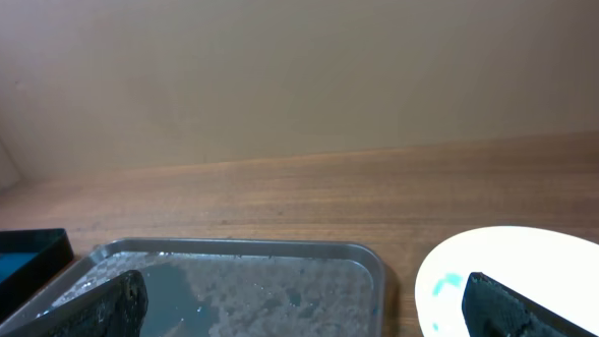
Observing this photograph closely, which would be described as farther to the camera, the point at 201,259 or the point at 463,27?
the point at 463,27

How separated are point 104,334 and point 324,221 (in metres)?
0.37

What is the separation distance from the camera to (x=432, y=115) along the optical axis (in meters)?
0.56

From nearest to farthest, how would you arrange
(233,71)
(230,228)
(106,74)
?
1. (230,228)
2. (233,71)
3. (106,74)

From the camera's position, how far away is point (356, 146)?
626mm

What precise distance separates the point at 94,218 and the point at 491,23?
73.5cm

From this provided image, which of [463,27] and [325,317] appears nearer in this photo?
[325,317]

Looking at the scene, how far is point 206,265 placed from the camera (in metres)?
0.41

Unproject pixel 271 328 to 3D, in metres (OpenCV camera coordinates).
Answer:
(-0.026, 0.147, 0.305)

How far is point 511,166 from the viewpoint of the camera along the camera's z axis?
0.47 metres

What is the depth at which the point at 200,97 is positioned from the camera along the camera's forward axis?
658 millimetres

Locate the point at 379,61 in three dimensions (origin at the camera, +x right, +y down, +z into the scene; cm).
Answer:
(13.3, -17.7, 54.3)

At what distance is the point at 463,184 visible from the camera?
453 millimetres

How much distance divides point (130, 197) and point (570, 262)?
2.221ft

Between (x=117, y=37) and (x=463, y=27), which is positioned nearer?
(x=463, y=27)

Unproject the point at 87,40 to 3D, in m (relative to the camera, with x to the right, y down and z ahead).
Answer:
(-0.421, -0.255, 0.657)

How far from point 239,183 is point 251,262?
227 mm

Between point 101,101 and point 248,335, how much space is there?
645 millimetres

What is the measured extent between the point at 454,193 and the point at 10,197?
38.58 inches

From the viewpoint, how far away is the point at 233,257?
411 millimetres

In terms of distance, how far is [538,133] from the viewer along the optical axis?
0.54 metres

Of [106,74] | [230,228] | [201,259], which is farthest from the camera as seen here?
[106,74]

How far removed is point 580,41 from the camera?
46.3 centimetres
